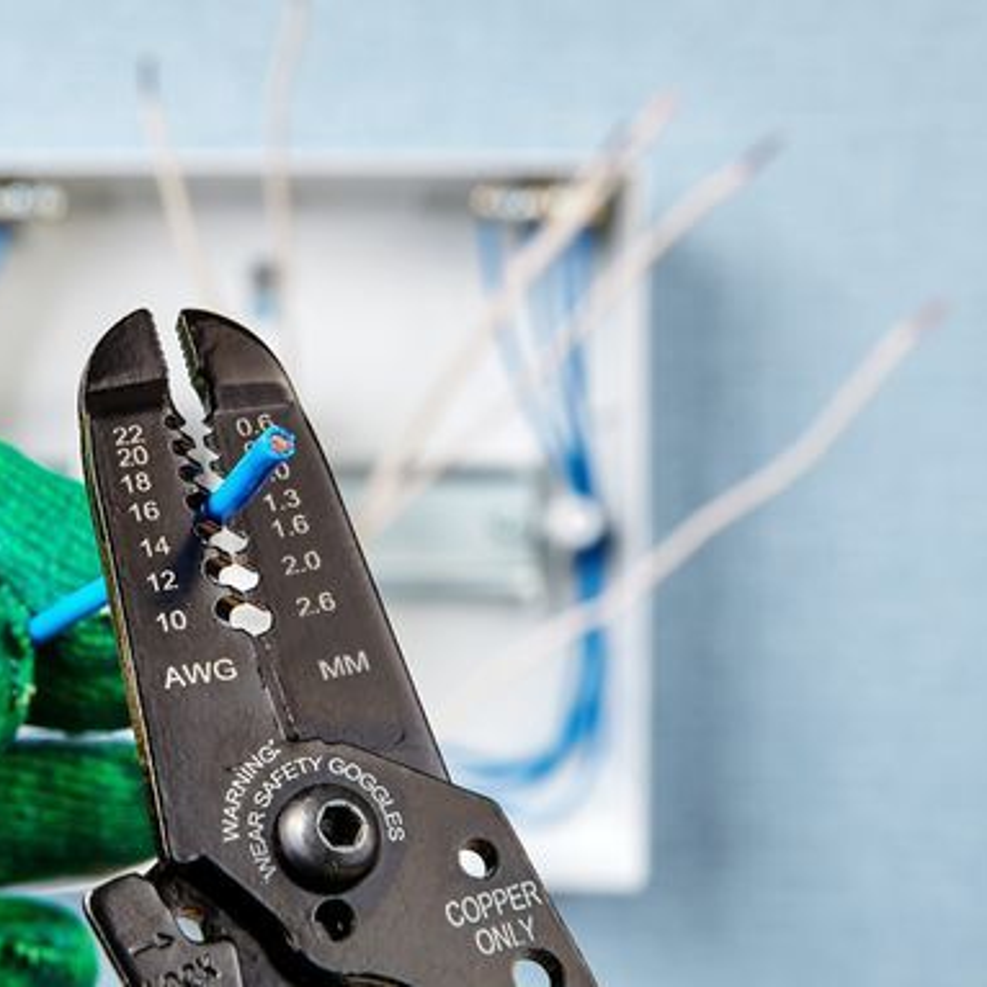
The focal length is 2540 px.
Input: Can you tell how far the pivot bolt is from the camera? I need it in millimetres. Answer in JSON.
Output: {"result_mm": 338}
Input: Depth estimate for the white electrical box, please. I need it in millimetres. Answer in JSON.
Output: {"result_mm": 600}
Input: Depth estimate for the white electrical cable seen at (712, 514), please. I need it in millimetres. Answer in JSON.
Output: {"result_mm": 607}
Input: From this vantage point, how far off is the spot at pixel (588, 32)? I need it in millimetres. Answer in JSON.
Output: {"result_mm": 615}
